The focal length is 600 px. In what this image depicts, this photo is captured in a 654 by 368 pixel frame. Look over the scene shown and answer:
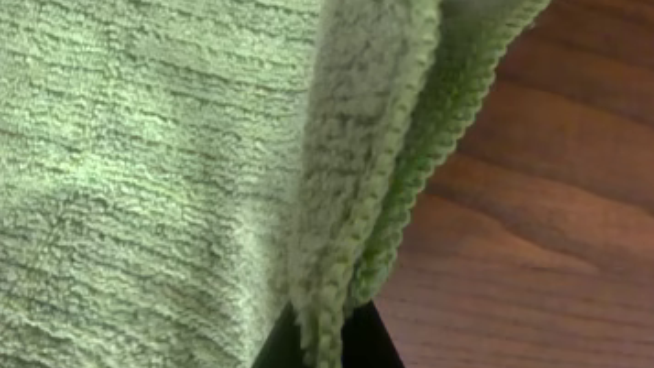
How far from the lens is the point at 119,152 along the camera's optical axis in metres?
0.174

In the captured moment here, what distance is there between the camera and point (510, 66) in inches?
6.84

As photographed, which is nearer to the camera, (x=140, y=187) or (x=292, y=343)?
(x=292, y=343)

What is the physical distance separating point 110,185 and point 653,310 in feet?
0.564

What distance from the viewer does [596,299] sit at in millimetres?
190

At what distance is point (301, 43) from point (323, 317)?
4.12 inches

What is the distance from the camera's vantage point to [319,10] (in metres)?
0.167

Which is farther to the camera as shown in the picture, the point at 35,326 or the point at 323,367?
the point at 35,326

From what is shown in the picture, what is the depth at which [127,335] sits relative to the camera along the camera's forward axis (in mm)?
183

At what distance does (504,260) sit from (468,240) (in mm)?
13

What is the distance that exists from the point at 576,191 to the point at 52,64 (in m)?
0.160

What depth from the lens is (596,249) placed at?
0.187m

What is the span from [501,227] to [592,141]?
0.124 feet

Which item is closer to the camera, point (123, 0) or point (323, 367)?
point (323, 367)

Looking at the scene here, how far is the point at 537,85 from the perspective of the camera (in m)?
0.175

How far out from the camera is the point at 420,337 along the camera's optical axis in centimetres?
19.2

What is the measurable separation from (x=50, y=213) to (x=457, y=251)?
123mm

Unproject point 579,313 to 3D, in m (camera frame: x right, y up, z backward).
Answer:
(0.079, -0.040, -0.191)

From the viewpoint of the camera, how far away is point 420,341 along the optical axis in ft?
0.630

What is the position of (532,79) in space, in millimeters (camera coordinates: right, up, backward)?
(61, 31, -175)

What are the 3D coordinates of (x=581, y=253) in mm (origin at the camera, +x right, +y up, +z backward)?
(79, -21, -187)
